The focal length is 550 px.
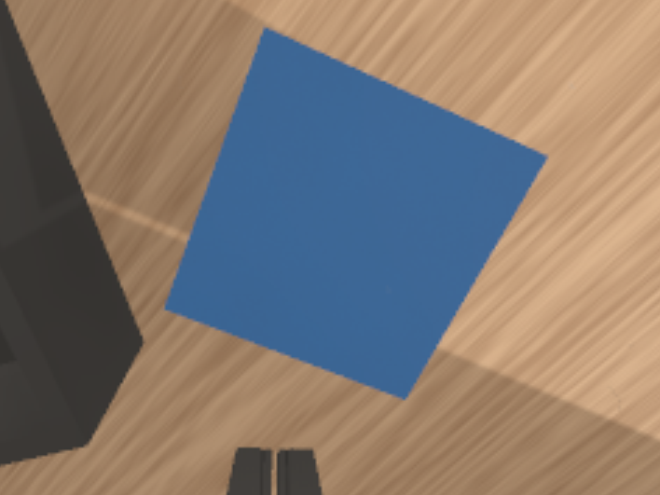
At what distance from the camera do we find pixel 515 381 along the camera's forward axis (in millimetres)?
145

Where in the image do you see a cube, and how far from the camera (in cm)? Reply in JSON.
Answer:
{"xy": [345, 219], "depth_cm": 8.5}

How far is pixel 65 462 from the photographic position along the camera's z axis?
14.1 centimetres

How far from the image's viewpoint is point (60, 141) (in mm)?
118

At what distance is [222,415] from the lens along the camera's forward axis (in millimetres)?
141
